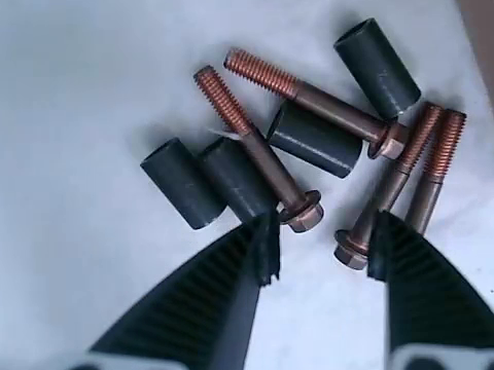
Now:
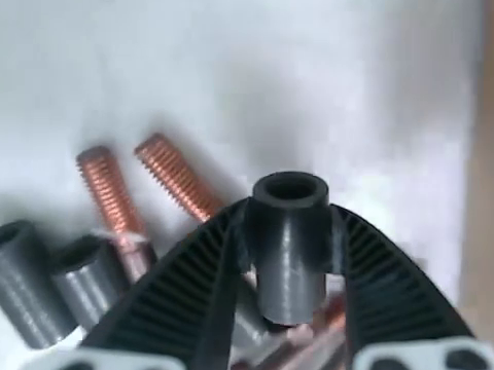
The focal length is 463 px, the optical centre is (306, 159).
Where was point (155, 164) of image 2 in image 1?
[241, 64]
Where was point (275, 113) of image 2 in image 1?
[306, 2]
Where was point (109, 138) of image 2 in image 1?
[206, 60]
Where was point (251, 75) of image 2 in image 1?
out of view
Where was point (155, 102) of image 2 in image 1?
[227, 22]
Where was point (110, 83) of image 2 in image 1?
[195, 20]
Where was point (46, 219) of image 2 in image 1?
[183, 134]
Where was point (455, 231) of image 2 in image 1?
[467, 47]
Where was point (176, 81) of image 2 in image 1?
[236, 3]
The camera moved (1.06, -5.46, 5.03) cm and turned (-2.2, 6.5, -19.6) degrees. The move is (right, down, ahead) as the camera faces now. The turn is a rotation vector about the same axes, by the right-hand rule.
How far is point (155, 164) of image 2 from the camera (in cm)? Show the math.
In image 1: (241, 64)
Lens distortion: small
With the camera's turn undone = (241, 64) rotated by (2.2, -6.5, 19.6) degrees = (227, 18)
Disparity in y = 18 - 164 = -146 px
Pixels from centre = 18 - 159 = -141 px
Depth = (focal length * move down - pixels from centre * move ahead) / disparity = (463 * (-5.46) - (-141) * 5.03) / (-146) = (-2527.98 - (-709.23)) / (-146) = -1818.75 / (-146) = 12.5 cm
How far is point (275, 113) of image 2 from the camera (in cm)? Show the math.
In image 1: (306, 2)
Lens distortion: small
With the camera's turn undone = (306, 2) rotated by (2.2, -6.5, 19.6) degrees = (311, -17)
Disparity in y = -17 - 113 = -130 px
Pixels from centre = -17 - 159 = -176 px
Depth = (focal length * move down - pixels from centre * move ahead) / disparity = (463 * (-5.46) - (-176) * 5.03) / (-130) = (-2527.98 - (-885.28)) / (-130) = -1642.7 / (-130) = 12.6 cm
